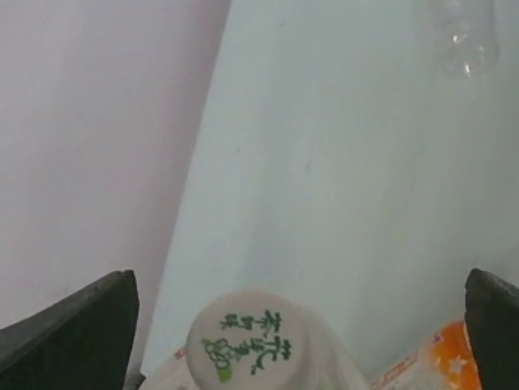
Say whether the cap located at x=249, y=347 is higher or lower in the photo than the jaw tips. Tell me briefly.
The cap located at x=249, y=347 is lower in the photo.
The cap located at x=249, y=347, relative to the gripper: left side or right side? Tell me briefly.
Left, as far as I can tell.
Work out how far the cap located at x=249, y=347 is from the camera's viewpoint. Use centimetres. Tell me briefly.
Somewhere near 16 cm.
